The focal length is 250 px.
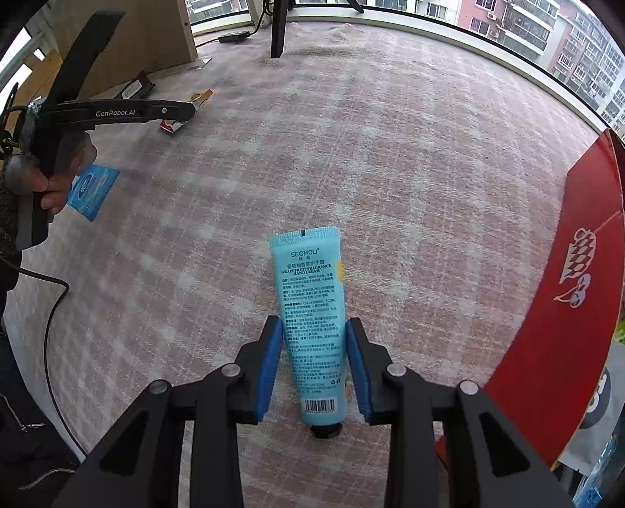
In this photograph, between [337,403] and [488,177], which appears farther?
[488,177]

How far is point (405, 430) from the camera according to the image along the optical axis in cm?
4.8

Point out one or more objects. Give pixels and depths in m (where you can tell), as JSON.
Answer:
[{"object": "red container", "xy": [563, 305]}, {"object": "light blue hand cream tube", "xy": [313, 313], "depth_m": 0.114}, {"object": "small blue sachet", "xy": [93, 190]}]

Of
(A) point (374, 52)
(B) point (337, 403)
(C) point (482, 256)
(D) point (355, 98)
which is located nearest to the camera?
(B) point (337, 403)

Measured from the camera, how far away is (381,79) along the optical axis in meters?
0.203

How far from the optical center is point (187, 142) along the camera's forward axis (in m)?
0.204

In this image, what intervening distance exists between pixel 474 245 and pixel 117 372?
0.295 meters

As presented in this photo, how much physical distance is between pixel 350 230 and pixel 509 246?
121 mm

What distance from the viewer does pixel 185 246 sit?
16.7 cm

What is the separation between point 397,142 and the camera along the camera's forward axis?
175 mm

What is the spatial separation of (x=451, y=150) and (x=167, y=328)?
0.849ft

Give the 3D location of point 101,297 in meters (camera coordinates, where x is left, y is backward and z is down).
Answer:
(0.195, -0.165, 0.039)

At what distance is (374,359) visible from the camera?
0.083m

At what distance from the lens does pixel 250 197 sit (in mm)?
173

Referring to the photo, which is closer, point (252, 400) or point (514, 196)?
point (252, 400)

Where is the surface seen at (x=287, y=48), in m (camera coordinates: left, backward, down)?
(0.034, -0.242, -0.270)

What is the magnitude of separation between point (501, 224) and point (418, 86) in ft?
0.531

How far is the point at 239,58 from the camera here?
0.825 ft
